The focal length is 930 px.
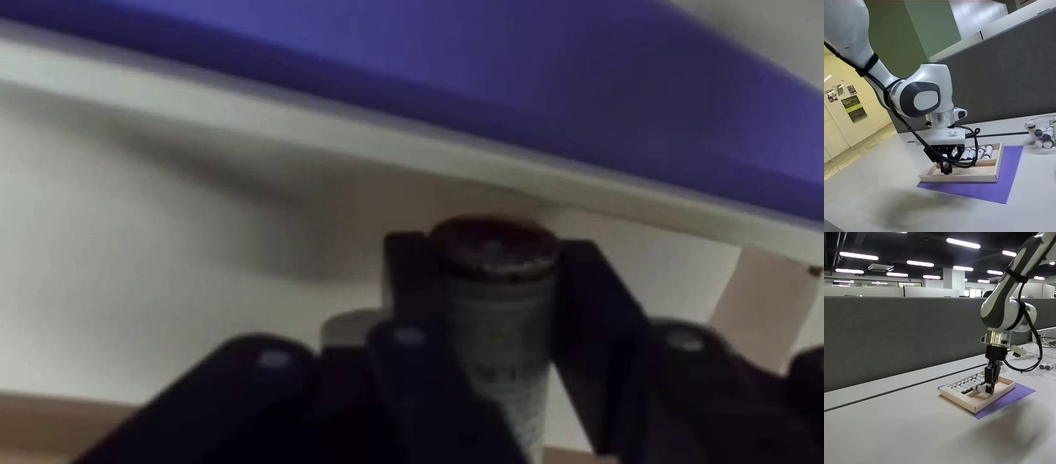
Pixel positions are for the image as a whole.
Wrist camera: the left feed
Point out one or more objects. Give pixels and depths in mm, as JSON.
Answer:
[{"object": "vial", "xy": [499, 343], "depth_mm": 157}]

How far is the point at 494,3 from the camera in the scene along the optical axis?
0.18 meters

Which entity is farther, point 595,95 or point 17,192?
point 595,95

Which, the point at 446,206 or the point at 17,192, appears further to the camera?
the point at 446,206

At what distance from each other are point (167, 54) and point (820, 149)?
6.06 inches

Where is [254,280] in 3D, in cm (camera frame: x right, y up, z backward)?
(-3.2, -1.0, -18.9)

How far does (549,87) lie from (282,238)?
0.06 meters

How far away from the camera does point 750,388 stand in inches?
4.69

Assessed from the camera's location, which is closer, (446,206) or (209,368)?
(209,368)

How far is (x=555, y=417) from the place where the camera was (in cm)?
23.1

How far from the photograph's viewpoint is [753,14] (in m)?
0.21

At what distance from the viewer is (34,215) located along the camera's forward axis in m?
0.17

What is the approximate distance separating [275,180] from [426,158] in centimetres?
3.3

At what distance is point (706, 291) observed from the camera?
22.9cm

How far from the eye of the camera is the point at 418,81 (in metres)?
0.18

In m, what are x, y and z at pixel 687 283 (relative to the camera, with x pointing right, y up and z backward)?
(0.064, -0.012, -0.227)

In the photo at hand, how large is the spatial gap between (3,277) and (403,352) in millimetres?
89

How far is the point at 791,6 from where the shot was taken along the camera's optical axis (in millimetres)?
212
